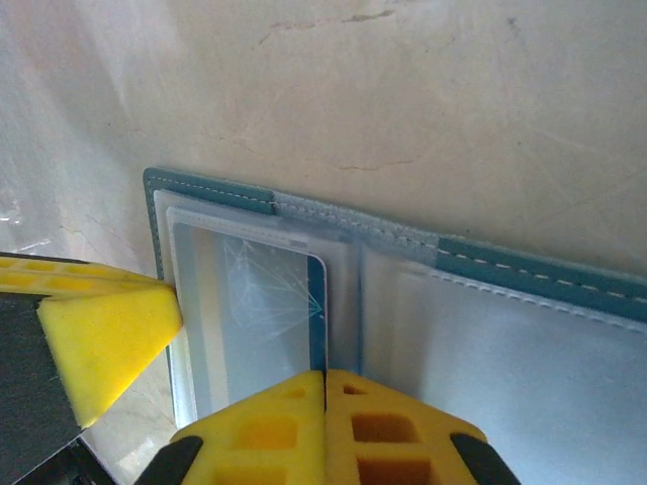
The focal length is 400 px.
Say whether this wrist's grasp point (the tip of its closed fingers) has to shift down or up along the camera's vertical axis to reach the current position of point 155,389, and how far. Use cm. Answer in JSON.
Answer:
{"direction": "down", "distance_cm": 3.7}

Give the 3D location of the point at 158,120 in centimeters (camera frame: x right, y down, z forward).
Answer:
(-4.8, -3.7, 11.8)

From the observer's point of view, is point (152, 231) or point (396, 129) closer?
point (396, 129)

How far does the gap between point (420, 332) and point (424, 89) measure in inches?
1.86

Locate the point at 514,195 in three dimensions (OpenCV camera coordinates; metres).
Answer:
(0.032, -0.008, 0.064)

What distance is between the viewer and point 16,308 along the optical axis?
0.293ft

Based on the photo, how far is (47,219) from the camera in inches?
8.37

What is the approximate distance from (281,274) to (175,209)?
0.042m

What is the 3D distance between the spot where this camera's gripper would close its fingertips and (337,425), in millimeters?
27

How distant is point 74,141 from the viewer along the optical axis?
0.159 meters

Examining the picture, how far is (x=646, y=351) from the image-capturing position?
0.193 ft

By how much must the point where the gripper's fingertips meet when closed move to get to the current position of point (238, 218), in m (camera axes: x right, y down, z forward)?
(-0.022, -0.042, 0.010)

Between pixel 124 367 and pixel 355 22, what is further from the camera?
pixel 124 367

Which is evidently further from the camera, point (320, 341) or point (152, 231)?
point (152, 231)

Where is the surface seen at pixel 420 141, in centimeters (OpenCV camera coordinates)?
(1.8, -1.8, 7.1)

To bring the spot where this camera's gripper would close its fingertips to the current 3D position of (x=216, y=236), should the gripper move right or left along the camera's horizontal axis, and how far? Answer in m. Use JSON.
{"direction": "left", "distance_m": 0.029}

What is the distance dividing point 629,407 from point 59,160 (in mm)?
209

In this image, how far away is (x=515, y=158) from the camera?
0.203ft

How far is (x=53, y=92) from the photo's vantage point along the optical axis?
0.513 ft

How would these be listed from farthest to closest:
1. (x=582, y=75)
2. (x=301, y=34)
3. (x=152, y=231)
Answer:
1. (x=152, y=231)
2. (x=301, y=34)
3. (x=582, y=75)

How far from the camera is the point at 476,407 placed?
0.262ft

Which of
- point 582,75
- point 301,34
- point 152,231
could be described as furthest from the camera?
point 152,231

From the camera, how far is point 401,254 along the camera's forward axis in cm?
8.0

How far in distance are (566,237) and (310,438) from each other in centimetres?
5.1

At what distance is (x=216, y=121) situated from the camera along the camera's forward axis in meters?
0.102

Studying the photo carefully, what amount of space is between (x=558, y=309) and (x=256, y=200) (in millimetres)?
69

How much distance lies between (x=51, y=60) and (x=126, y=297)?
104 millimetres
